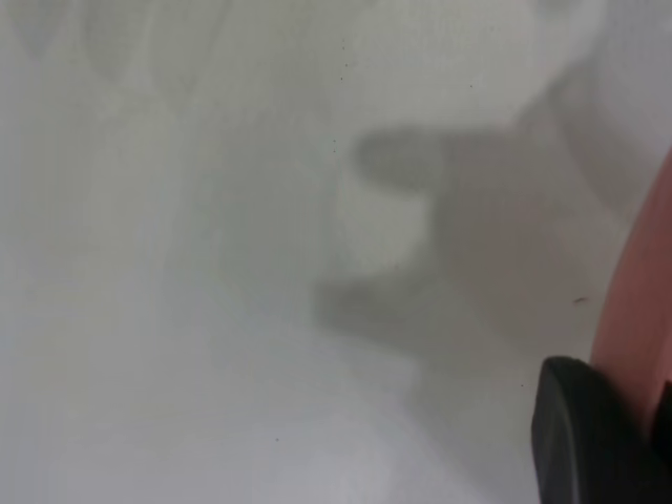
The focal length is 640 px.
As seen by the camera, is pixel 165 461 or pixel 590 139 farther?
pixel 165 461

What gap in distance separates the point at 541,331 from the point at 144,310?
0.207 m

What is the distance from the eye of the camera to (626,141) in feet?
1.009

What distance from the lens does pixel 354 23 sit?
311 mm

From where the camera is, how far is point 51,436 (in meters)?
0.360

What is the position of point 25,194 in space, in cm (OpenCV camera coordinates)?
(-16.6, -3.4, 34.0)

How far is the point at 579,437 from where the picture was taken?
0.094 metres

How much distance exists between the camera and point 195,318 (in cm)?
34.3

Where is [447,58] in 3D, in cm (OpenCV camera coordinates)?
(5.0, -9.7, 31.0)

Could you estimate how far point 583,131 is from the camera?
30.9 centimetres

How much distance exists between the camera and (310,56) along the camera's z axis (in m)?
0.315

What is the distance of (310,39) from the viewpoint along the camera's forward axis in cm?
31.4

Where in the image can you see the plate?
(634, 314)

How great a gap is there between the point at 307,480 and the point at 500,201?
0.181 meters

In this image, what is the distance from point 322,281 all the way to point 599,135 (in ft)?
0.498

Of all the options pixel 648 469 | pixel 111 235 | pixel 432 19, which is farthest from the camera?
pixel 111 235

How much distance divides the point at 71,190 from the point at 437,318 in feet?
0.659

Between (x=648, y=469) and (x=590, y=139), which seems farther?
(x=590, y=139)
